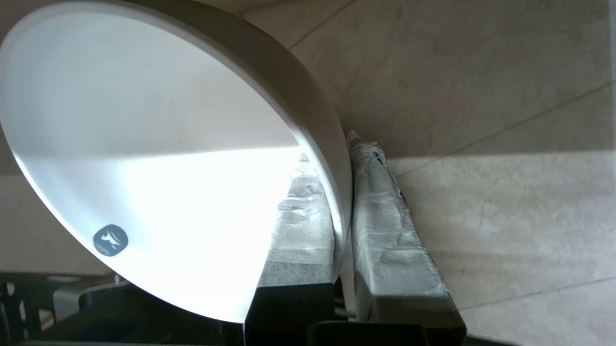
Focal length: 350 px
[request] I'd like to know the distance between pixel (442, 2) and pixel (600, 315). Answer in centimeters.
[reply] Close to 64.8 centimeters.
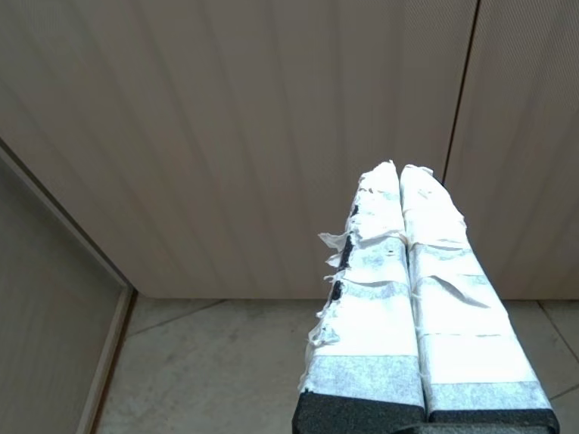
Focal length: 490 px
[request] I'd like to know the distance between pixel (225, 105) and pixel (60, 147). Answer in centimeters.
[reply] Close to 17.8 centimeters.
